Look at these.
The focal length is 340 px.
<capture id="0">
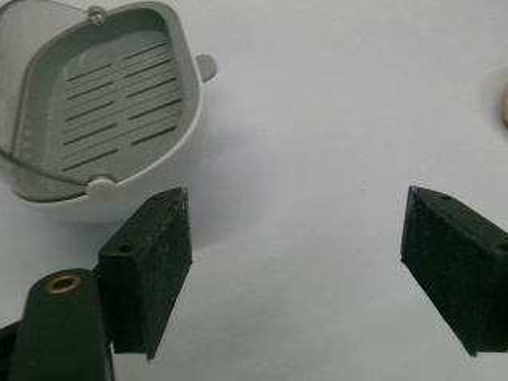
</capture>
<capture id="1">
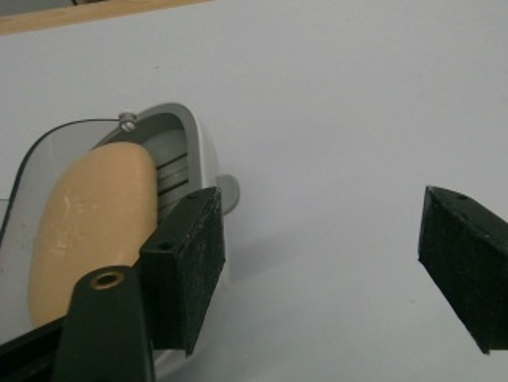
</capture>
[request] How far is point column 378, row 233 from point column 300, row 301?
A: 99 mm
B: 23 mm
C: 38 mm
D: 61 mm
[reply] D: 61 mm
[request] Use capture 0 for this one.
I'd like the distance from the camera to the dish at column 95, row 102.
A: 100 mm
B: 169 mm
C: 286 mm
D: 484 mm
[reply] B: 169 mm
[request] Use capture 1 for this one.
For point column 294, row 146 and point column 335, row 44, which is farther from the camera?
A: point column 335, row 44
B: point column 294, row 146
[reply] A: point column 335, row 44
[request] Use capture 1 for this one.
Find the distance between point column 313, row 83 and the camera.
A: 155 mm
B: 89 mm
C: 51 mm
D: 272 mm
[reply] D: 272 mm
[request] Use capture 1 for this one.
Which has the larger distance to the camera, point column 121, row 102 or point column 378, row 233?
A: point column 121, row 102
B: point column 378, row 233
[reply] A: point column 121, row 102
